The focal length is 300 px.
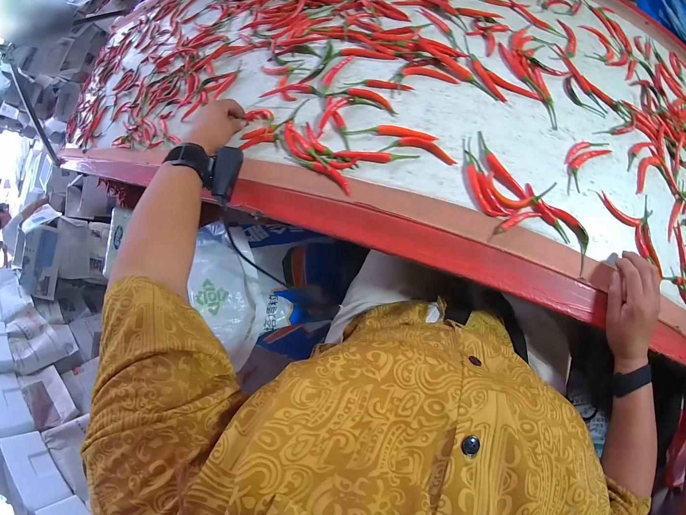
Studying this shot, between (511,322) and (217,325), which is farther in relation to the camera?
(217,325)

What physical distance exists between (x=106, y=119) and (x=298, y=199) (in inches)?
27.39

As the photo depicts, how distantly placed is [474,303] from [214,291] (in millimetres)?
394

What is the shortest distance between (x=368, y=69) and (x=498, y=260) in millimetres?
316

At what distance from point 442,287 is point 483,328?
4.39 inches

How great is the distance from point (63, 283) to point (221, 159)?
185.0 centimetres

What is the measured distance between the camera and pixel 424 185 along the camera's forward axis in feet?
1.17

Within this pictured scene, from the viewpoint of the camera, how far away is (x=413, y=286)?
46.0 cm

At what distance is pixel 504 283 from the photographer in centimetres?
30.6

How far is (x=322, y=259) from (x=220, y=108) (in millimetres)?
517

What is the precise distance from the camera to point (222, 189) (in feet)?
1.10

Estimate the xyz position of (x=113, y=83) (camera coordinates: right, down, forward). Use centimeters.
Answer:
(-69.9, -56.6, 63.0)

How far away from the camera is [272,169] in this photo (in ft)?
1.45

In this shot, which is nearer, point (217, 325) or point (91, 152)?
point (217, 325)

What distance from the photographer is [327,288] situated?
837 mm

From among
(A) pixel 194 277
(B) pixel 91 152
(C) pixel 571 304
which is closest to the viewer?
(C) pixel 571 304

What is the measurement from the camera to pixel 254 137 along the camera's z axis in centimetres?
41.9

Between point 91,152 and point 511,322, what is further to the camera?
point 91,152

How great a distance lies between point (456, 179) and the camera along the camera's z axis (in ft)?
1.13

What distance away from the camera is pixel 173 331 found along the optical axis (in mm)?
209

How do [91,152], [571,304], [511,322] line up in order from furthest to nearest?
[91,152] > [511,322] > [571,304]

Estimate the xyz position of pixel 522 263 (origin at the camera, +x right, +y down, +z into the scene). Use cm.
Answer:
(20.4, 0.4, 30.0)

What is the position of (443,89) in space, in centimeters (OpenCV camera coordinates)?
(13.9, -22.8, 35.1)
